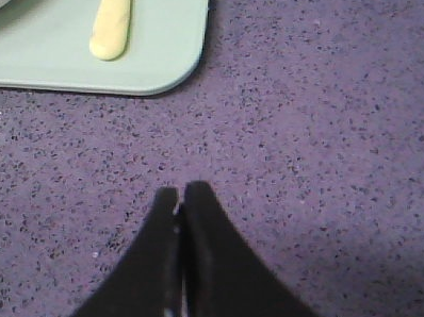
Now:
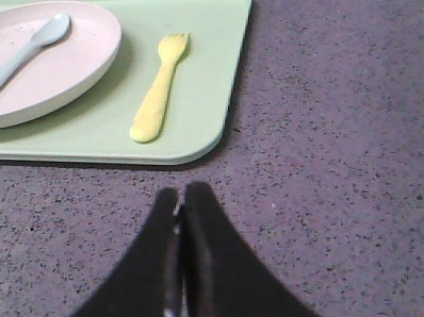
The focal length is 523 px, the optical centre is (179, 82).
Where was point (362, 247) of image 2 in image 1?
[358, 201]
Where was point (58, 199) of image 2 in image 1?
[13, 135]
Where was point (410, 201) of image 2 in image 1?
[412, 143]
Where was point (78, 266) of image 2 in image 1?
[48, 224]
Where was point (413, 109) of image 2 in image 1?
[422, 13]
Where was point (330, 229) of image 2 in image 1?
[324, 178]
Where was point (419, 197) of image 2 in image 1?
[421, 137]
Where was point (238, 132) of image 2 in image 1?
[218, 44]
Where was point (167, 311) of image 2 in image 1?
on the gripper
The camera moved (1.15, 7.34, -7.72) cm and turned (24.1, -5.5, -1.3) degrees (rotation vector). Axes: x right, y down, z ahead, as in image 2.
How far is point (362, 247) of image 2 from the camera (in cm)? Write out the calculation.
In image 1: (358, 201)
Lens distortion: small
With the camera's turn undone = (358, 201) rotated by (-24.1, 5.5, 1.3) degrees = (459, 495)
Disparity in y = 495 - 247 = 248 px
Pixels from centre = 495 - 82 = 413 px
Depth = (focal length · move down - pixels from centre · move ahead) / disparity = (523 · 7.34 - 413 · (-7.72)) / 248 = (3838.82 - (-3188.36)) / 248 = 7027.18 / 248 = 28.3 cm
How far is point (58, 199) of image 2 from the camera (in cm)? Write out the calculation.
In image 1: (13, 135)
Lens distortion: small
With the camera's turn undone = (13, 135) rotated by (-24.1, 5.5, 1.3) degrees = (44, 373)
Disparity in y = 373 - 199 = 174 px
Pixels from centre = 373 - 82 = 291 px
Depth = (focal length · move down - pixels from centre · move ahead) / disparity = (523 · 7.34 - 291 · (-7.72)) / 174 = (3838.82 - (-2246.52)) / 174 = 6085.34 / 174 = 35.0 cm
